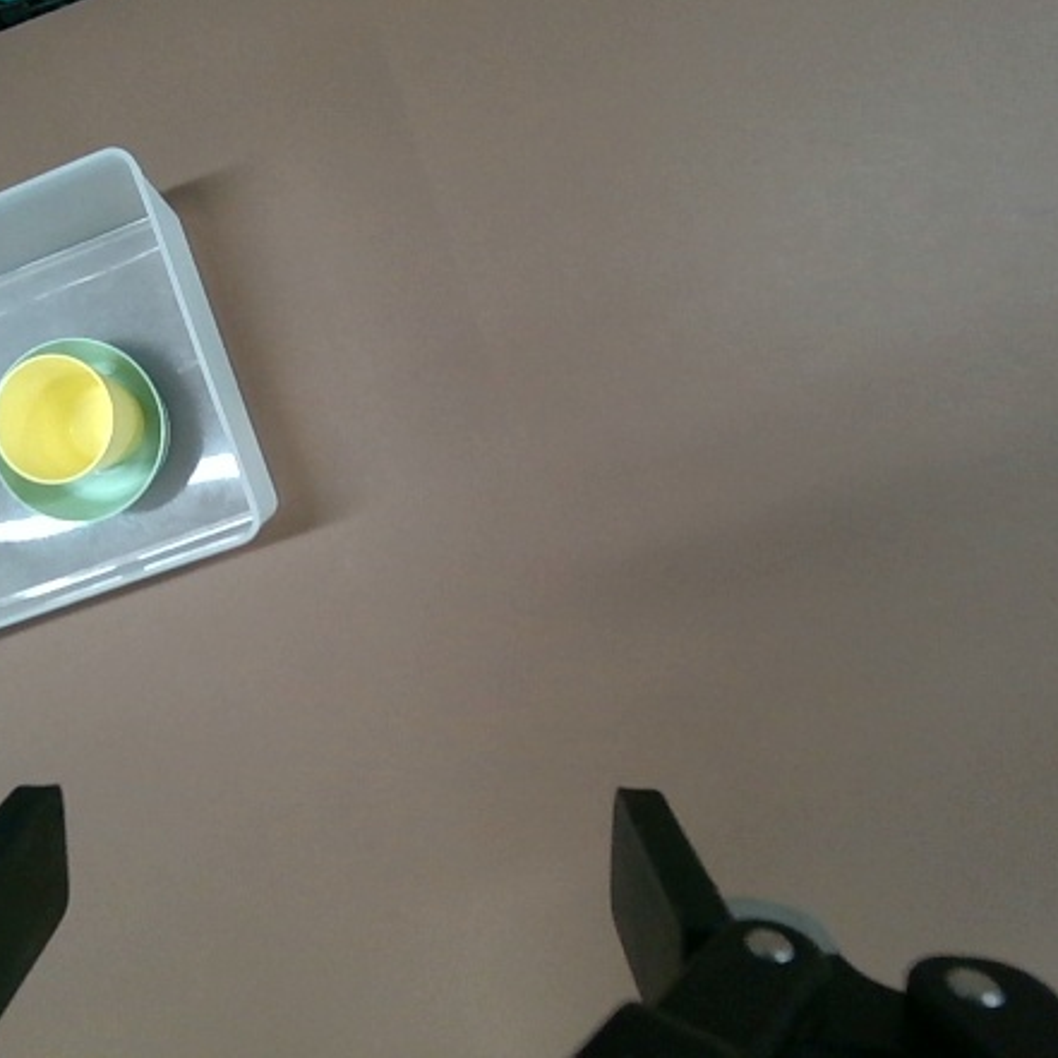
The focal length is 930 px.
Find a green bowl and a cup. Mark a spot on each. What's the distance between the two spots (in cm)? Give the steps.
Green bowl: pixel (85, 500), depth: about 59.3 cm
Cup: pixel (68, 423), depth: about 58.5 cm
Gap in the image plane: about 4.9 cm
Depth gap = 59.3 - 58.5 = 0.8 cm
Total distance = sqrt(gap in the image plane^2 + depth gap^2) = sqrt(4.9^2 + 0.8^2) = 5.0 cm
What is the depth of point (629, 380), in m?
0.609
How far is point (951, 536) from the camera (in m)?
0.596
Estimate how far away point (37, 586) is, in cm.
65.4
